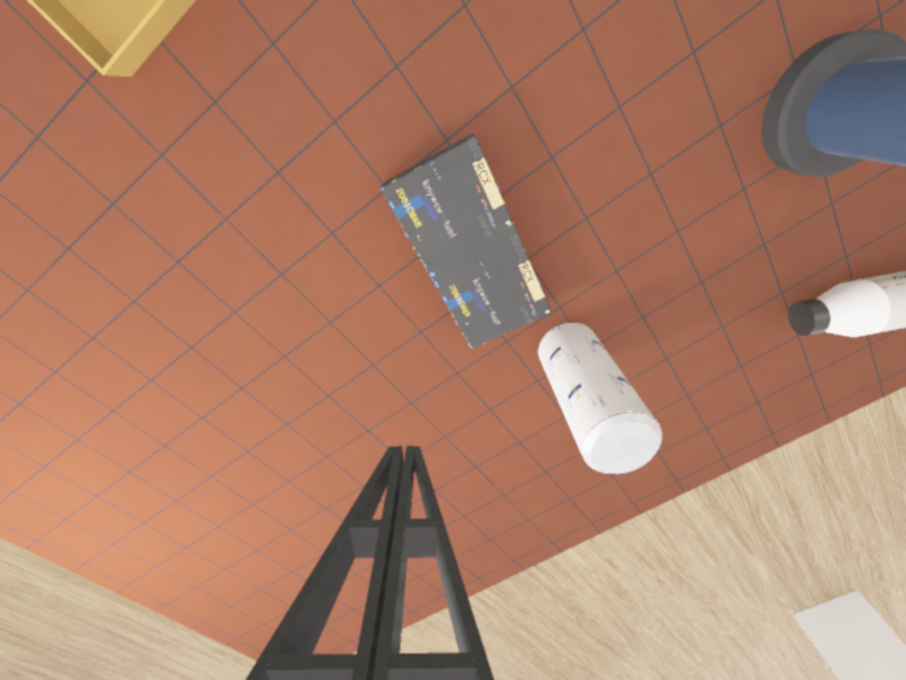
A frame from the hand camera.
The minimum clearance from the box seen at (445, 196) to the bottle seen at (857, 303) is 215 mm.
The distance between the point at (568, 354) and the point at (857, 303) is 240 mm.
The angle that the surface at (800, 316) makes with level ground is 90 degrees.
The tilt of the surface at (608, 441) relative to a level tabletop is 0 degrees.
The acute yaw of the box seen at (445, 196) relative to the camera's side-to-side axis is 63 degrees.
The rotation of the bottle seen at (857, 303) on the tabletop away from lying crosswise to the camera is 11 degrees.
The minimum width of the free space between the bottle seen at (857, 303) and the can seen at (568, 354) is 170 mm.
